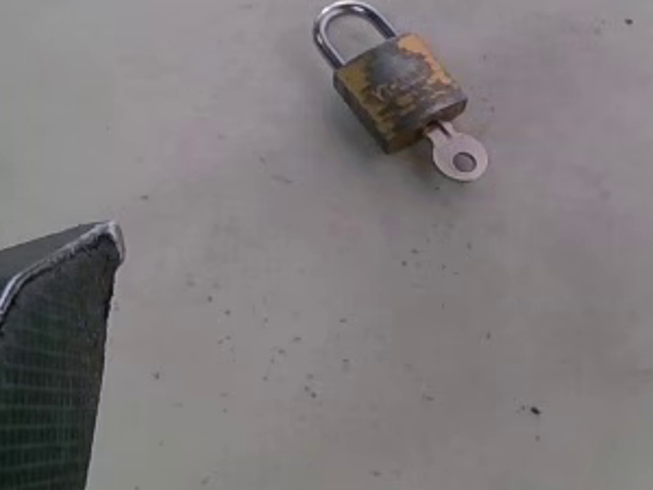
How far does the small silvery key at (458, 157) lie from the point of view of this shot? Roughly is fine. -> Around 8 inches
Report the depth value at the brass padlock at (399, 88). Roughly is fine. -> Around 8 inches
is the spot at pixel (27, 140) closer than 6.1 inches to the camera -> No
